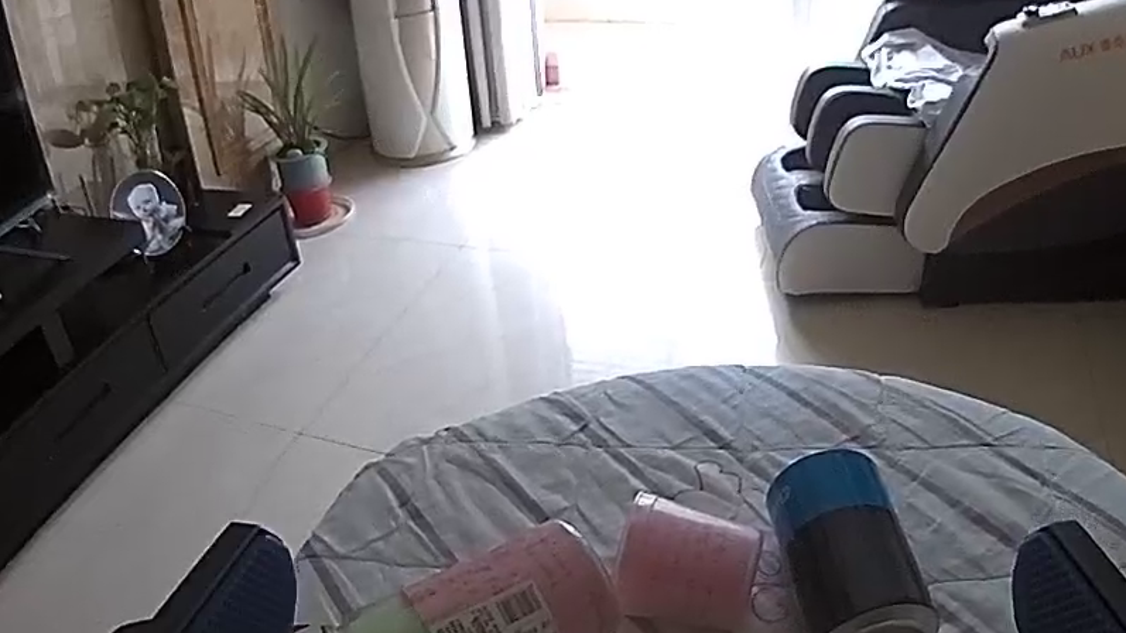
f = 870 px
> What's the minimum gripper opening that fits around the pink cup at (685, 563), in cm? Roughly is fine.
Around 7 cm across.
